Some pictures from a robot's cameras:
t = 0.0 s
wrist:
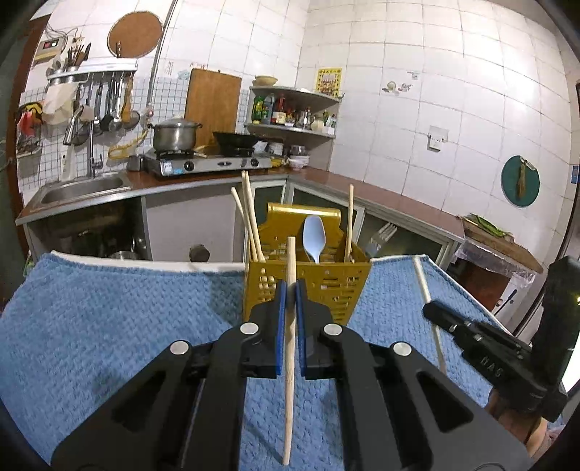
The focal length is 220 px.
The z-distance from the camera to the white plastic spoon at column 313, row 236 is 12.2 in.
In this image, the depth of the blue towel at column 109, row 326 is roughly 8.7 in.
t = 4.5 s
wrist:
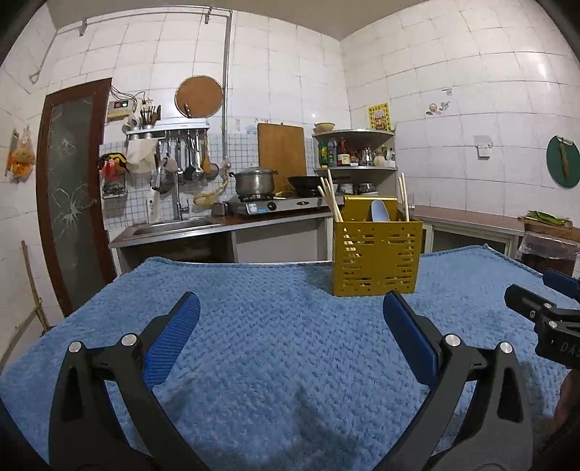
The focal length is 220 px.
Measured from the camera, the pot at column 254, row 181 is 51.0 in away.
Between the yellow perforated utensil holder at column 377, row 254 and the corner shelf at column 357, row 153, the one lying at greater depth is the corner shelf.
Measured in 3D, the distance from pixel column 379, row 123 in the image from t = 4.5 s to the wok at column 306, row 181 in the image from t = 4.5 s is 42.2 in.
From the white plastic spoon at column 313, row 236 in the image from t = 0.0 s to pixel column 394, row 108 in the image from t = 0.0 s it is 63.1 in.
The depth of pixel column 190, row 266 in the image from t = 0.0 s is 15.9 in.
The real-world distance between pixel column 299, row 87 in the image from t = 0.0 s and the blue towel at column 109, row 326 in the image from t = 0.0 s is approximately 89.0 in.
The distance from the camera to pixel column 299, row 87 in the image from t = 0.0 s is 72.7 in.
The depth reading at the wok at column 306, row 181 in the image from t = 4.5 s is 59.1 in.
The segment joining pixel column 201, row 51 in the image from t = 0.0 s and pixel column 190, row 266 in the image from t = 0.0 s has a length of 61.0 in.
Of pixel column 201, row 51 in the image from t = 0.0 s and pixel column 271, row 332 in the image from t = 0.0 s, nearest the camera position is pixel column 271, row 332 in the image from t = 0.0 s.
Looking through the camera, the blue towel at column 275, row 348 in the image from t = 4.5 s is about 9.7 in away.
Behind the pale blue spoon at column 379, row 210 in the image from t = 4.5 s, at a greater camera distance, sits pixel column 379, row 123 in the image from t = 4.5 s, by 56.9 in.
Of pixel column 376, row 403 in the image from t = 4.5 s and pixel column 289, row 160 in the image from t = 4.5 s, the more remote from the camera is pixel column 289, row 160 in the image from t = 4.5 s.
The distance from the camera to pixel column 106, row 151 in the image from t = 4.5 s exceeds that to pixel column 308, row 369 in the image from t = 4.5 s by 33.7 in.
